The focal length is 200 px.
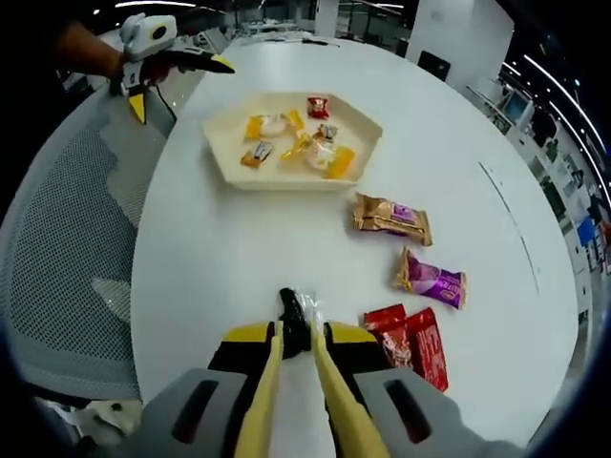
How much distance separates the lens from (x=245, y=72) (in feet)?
1.323

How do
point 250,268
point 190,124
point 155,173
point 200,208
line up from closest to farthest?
point 250,268 → point 200,208 → point 155,173 → point 190,124

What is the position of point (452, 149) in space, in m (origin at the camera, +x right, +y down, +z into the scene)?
(0.287, -0.160, 0.283)

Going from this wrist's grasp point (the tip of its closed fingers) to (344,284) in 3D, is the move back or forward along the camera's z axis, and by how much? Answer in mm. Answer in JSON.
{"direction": "forward", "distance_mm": 30}

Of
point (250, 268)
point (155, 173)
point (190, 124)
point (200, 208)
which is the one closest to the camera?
point (250, 268)

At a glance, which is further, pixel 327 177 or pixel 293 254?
pixel 327 177

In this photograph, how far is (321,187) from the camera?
0.592 feet

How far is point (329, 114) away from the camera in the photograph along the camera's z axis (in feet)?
0.868

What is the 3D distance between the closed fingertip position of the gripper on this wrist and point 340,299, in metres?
0.031

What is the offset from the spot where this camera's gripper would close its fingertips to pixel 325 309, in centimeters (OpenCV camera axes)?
(0.6, 0.4, 2.0)

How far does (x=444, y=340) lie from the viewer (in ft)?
0.436

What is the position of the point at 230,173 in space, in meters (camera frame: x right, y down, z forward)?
(-0.077, -0.064, 0.200)

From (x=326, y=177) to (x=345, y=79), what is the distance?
0.395 meters

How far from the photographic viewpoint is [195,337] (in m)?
0.129

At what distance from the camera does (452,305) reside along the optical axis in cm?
14.1

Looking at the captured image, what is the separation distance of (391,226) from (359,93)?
1.162 ft

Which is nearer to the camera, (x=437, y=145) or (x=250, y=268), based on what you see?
(x=250, y=268)

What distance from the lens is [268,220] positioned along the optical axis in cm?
18.3

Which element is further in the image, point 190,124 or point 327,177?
point 190,124

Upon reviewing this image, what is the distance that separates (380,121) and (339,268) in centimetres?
27.4

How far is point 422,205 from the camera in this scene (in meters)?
0.205

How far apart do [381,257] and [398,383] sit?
0.133 m

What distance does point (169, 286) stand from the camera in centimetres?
14.6

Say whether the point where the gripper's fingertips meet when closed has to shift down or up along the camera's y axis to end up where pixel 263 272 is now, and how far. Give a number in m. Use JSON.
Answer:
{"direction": "up", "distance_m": 0.023}

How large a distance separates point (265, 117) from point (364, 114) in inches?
5.17

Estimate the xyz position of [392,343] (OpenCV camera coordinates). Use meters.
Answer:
(0.067, 0.081, 0.121)

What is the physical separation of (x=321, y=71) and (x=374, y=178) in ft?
1.407
